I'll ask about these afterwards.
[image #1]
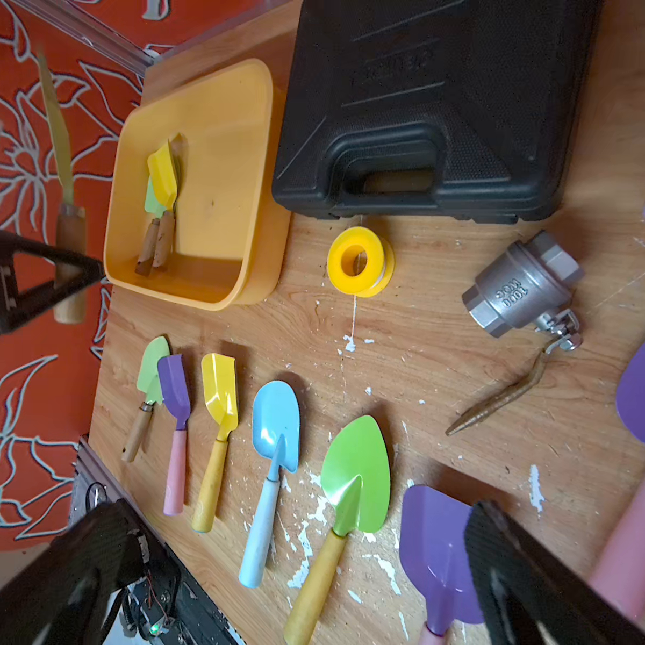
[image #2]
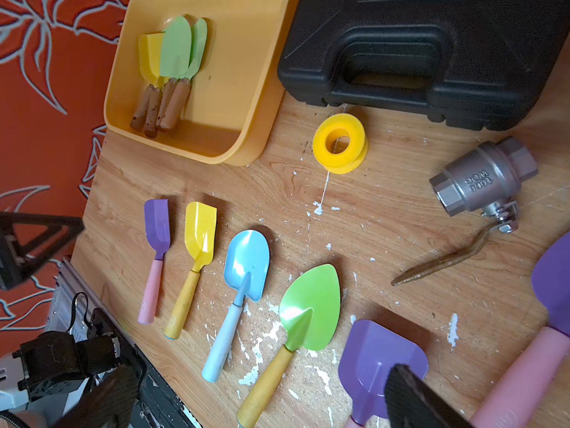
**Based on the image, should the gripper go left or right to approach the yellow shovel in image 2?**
left

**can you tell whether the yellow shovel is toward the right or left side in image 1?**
left

